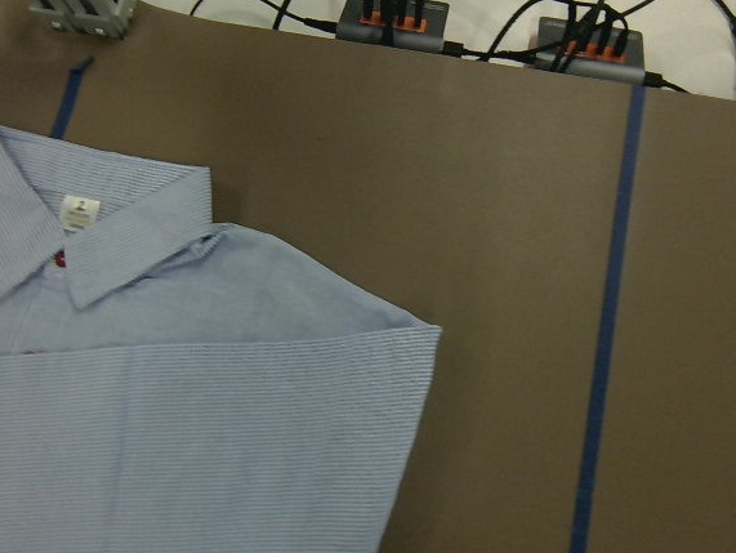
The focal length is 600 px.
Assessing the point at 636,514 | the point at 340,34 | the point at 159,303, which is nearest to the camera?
the point at 636,514

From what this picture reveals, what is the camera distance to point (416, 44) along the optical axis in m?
0.517

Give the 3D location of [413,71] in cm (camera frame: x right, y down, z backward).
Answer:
(3.3, -14.8, -43.1)

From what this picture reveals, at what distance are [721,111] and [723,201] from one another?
6.7 cm

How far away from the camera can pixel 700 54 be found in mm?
537

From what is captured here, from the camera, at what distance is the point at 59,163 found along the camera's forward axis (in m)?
0.422

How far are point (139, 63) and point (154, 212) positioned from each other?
0.394ft

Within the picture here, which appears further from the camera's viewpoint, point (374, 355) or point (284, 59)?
point (284, 59)

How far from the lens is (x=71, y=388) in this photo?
15.18 inches

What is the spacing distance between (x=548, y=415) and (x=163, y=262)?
26.9 cm

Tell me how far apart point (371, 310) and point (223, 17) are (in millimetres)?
343

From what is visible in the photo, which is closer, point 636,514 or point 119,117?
point 636,514

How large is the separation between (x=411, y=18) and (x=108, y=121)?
0.266 metres

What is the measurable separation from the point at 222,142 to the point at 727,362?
0.368 m

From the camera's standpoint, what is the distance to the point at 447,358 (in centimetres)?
38.4

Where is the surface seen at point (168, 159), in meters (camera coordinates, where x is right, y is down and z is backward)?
(-0.140, -0.082, -0.422)

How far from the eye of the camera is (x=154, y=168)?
0.416 meters

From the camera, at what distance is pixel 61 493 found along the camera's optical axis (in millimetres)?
370

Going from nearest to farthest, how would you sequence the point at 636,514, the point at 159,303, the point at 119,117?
the point at 636,514, the point at 159,303, the point at 119,117

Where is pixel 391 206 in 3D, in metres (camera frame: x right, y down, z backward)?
(0.016, -0.048, -0.409)

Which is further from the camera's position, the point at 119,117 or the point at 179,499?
the point at 119,117

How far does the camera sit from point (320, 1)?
0.558 m

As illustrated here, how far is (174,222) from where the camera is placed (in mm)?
397
